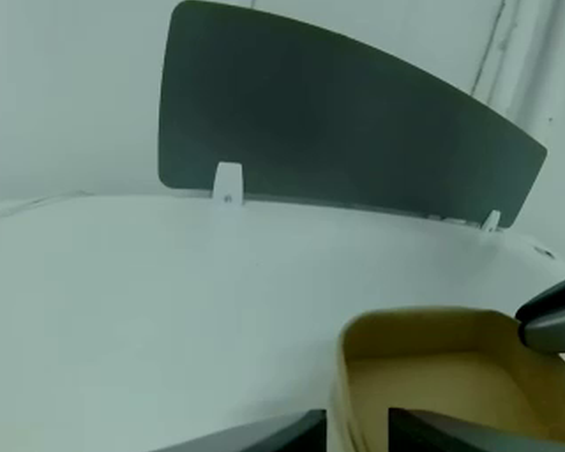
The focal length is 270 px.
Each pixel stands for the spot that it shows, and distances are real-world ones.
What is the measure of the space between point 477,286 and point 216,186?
386mm

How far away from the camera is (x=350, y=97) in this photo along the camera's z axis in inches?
14.47

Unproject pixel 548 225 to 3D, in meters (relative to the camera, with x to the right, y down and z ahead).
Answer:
(0.814, -0.044, 0.581)

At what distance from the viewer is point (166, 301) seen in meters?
0.21

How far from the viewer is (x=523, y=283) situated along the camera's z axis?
12.52 inches

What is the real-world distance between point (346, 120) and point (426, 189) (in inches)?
8.28

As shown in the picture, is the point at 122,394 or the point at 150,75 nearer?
the point at 122,394

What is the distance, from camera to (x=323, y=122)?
1.246 feet

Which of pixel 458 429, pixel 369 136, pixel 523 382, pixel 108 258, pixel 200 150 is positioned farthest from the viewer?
pixel 369 136

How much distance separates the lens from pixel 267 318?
7.91 inches

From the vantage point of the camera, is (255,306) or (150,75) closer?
(255,306)

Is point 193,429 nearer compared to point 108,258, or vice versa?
point 193,429

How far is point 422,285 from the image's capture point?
0.895 feet

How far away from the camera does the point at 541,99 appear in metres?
0.48

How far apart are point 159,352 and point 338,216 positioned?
33.2cm

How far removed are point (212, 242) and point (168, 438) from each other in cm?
20.6

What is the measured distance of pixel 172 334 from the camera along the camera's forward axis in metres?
0.18

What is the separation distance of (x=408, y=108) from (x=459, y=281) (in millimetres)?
281

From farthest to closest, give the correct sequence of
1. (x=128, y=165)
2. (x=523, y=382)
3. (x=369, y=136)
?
(x=128, y=165) → (x=369, y=136) → (x=523, y=382)

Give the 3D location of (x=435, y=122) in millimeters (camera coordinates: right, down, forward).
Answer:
(247, -187, 400)

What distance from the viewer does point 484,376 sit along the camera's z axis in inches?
4.87

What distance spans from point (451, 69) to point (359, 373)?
25.91 inches

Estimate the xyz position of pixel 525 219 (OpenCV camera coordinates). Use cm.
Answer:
(78.4, -5.7, 65.5)
